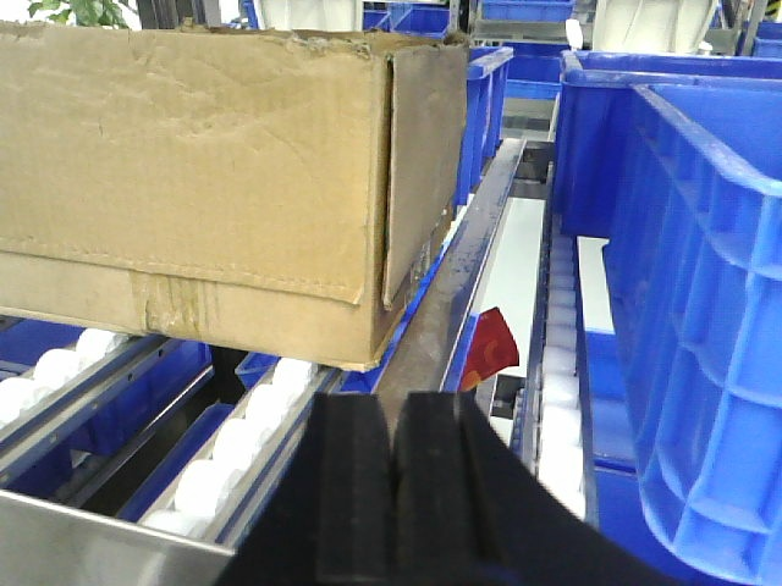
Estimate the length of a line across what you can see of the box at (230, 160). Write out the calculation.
True size: about 19.7 cm
Edges: (226, 346), (234, 32)
Size in pixels = sqrt((234 - 226)^2 + (346 - 32)^2) = 314 px
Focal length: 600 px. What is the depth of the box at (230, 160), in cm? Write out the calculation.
Distance from the camera = focal length * true size / size in pixels = 600 * 19.7 / 314 = 37.6 cm
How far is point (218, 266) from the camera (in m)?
0.376
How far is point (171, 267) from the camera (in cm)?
38.1
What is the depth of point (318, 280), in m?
0.365
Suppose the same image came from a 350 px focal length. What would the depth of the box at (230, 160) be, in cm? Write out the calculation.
Distance from the camera = focal length * true size / size in pixels = 350 * 19.7 / 314 = 22.0 cm
